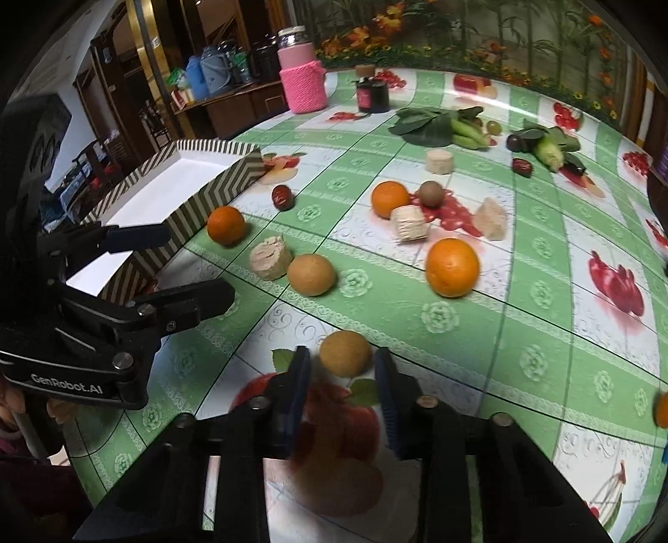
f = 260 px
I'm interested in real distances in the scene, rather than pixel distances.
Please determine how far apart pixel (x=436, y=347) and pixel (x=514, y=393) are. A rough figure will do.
0.05 meters.
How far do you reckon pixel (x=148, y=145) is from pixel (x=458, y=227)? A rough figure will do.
4.04 meters.
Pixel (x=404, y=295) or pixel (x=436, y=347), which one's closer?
Pixel (x=436, y=347).
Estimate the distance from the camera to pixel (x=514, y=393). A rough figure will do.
0.11 meters.
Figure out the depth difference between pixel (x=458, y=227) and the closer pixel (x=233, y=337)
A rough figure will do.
0.03 meters.
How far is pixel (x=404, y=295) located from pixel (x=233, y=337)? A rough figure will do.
0.11 meters.
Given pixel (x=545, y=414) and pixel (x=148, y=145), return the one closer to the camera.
Pixel (x=545, y=414).
